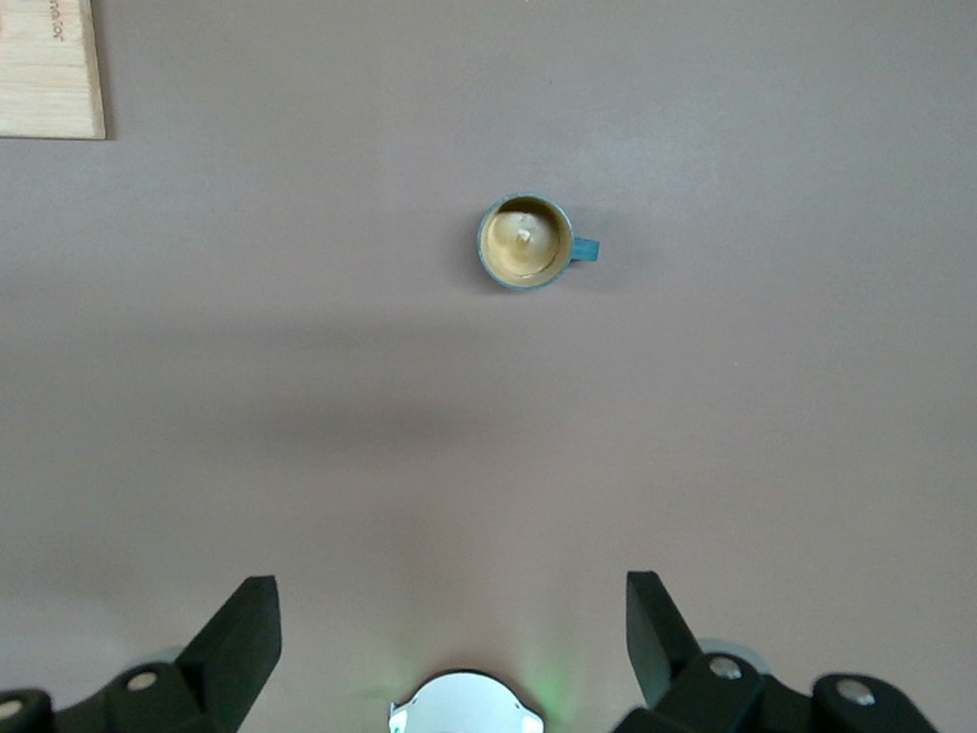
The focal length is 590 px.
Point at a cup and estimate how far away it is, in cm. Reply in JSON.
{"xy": [527, 243], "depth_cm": 58.3}
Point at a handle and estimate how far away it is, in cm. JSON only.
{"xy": [585, 251], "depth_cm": 56.4}
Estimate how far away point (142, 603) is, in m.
0.717
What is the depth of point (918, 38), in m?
0.531
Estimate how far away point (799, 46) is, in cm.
53.7
